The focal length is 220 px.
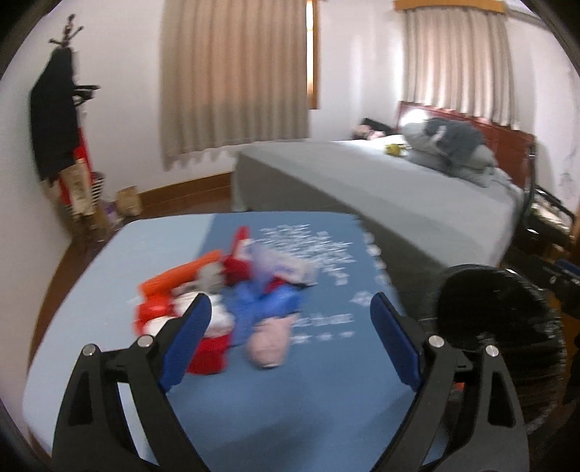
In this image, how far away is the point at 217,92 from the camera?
1.615m

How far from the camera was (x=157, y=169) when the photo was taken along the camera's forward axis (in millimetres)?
1739

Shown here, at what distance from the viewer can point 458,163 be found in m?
1.058

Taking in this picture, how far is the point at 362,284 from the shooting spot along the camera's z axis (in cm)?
31.7

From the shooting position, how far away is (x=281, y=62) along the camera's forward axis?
172.6 centimetres

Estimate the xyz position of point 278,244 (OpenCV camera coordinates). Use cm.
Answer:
(-2.4, 1.2, 40.4)

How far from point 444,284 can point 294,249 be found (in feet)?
0.862

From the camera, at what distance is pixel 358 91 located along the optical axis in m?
2.432

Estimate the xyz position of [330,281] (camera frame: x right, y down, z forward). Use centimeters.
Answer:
(5.6, 6.4, 32.1)

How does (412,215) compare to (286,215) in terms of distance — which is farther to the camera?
(412,215)

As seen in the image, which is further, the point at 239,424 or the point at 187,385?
the point at 187,385

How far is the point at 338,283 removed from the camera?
1.049ft

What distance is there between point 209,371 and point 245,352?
48mm

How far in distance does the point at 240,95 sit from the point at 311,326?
6.974 feet

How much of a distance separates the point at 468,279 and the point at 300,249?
315 millimetres

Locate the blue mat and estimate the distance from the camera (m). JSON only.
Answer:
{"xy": [326, 381], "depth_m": 0.192}

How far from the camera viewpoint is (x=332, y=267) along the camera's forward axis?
1.148 ft

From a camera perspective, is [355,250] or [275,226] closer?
[355,250]
